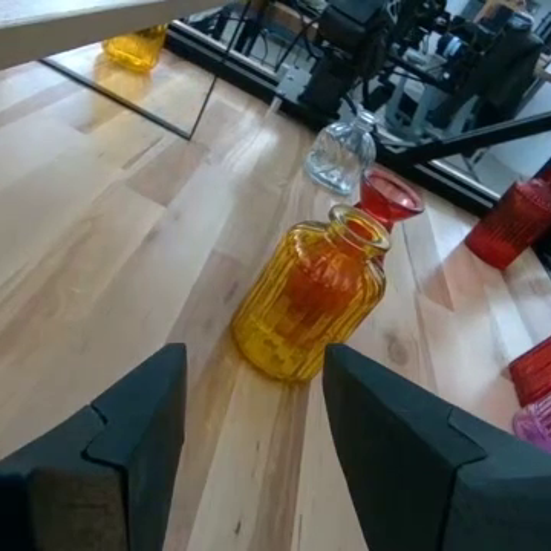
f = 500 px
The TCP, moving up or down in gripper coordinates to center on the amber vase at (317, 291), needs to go 3.5 centimetres down.
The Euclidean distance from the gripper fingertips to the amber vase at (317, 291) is 14.6 centimetres.
